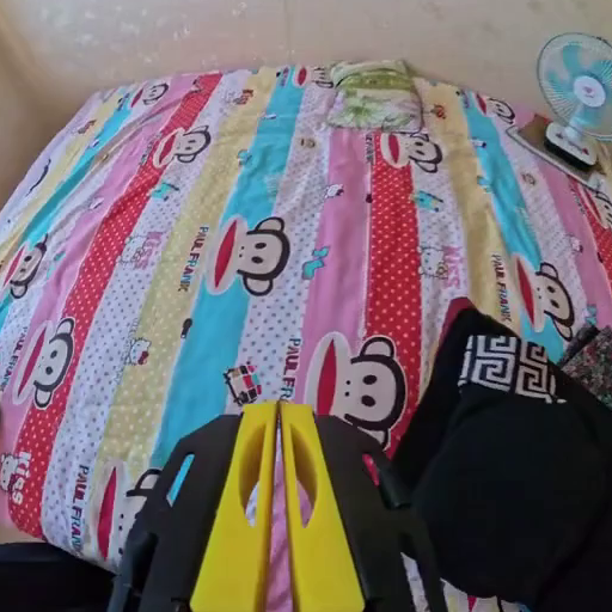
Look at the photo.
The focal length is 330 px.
> Distance of the point at <201, 264> from the lens? (in millimetres) Return JSON.
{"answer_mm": 657}
> What depth does the camera see the point at <297, 280> at? (in millimetres) Return JSON.
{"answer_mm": 634}
> What distance separates the point at <105, 560> from the camera? (in millimetres) Return JSON.
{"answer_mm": 369}
> How much distance separates the camera from the point at <98, 251>? (in millimetres) Return JSON.
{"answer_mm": 699}
> What is the depth separation between the point at <101, 329> and the point at <127, 202>, the farther of the two? (in millimetres) Return JSON.
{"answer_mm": 186}
> What's the straight distance from the point at <201, 264> over to the point at <98, 251>? (in millimetres) Return JSON.
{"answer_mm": 275}
> I want to know how far the point at <491, 182> is from the camera. (in millimetres) Return JSON.
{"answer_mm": 785}
> Tell me the distance between the point at <297, 280> and the point at <127, 202>. (in millimetres) Return JSON.
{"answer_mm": 500}
